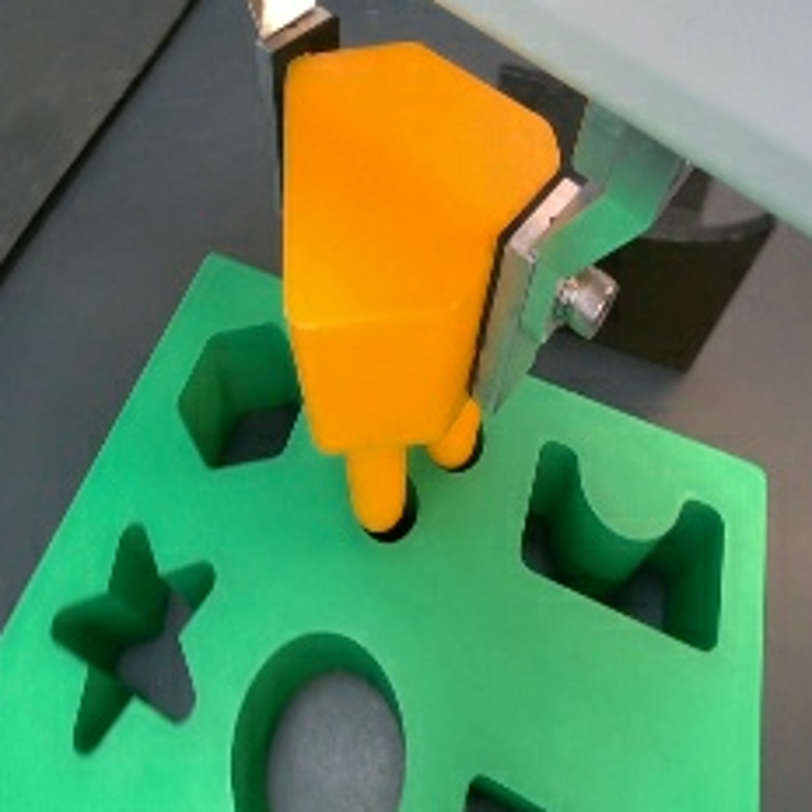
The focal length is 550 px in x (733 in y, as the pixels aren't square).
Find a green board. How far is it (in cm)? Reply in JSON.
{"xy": [512, 645], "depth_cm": 17.3}
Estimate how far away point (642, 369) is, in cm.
26.7
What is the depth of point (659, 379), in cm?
26.4
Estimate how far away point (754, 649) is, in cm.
16.7
